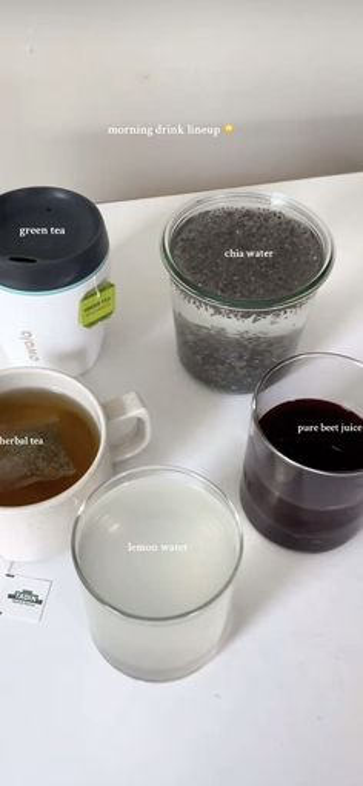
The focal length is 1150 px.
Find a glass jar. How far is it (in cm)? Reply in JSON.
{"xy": [246, 320], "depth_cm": 68.5}
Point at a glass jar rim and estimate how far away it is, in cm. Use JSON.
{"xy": [251, 202], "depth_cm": 75.4}
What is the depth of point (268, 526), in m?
0.664
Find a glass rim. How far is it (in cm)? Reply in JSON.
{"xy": [153, 472], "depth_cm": 64.2}
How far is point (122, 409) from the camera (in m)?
0.660
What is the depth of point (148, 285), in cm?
80.5
